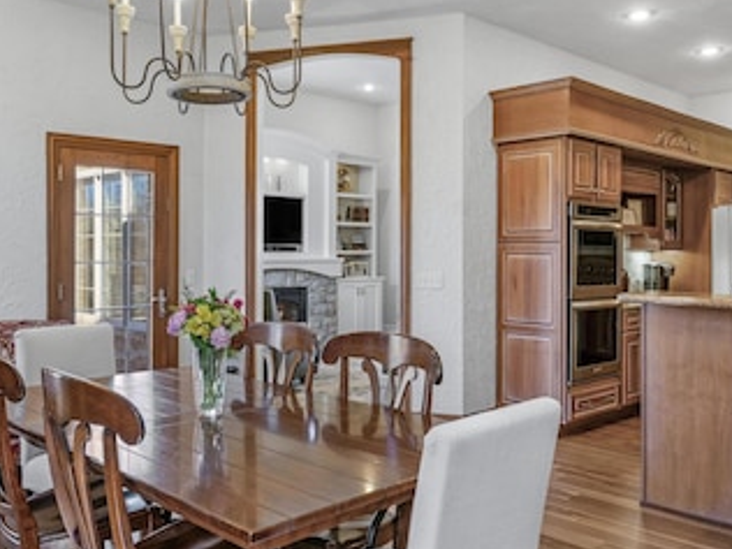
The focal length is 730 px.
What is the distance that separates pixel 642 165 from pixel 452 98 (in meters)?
2.34

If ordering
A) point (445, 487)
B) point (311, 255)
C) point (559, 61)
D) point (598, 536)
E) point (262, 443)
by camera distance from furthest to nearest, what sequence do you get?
point (311, 255)
point (559, 61)
point (598, 536)
point (262, 443)
point (445, 487)

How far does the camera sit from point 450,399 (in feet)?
16.8

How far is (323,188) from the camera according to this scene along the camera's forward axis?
8480 millimetres

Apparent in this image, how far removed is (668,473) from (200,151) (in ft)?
13.3

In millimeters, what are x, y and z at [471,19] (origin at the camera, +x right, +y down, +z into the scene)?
(758, -1832, 5130)

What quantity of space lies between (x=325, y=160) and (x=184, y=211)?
3.07m

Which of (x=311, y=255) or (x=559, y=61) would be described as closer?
(x=559, y=61)

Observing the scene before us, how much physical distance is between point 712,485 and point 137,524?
262cm

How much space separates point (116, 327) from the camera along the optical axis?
17.6ft

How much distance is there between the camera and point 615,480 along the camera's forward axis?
4.23 m

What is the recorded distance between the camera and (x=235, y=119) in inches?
222

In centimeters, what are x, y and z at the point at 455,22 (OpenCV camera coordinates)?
(63, -179, 506)

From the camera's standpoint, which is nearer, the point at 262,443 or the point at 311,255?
the point at 262,443

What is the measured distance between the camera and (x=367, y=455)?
1.99m

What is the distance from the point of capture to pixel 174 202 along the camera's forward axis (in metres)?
5.60

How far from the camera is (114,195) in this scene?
5329 mm

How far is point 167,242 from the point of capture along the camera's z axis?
555 centimetres

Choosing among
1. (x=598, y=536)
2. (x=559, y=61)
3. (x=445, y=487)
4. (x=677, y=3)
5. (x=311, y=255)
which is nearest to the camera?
(x=445, y=487)

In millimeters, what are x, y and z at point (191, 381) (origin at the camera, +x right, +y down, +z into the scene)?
(-740, 448, 3105)

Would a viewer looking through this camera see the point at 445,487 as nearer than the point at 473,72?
Yes

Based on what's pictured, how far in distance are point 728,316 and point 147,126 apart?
4.13 metres

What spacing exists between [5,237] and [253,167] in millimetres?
1798
